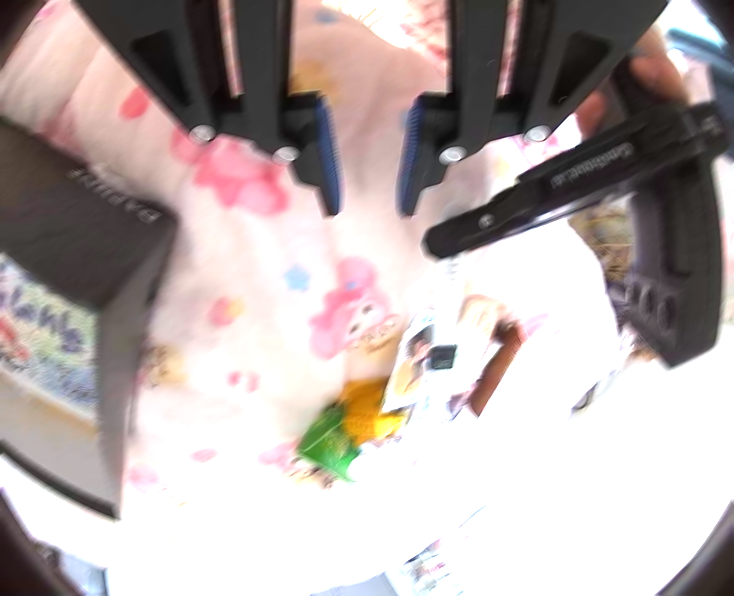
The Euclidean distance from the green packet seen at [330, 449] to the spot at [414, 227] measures 217 millimetres.
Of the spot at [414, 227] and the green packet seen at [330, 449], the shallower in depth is the spot at [414, 227].
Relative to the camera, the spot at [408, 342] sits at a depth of 224 millimetres.
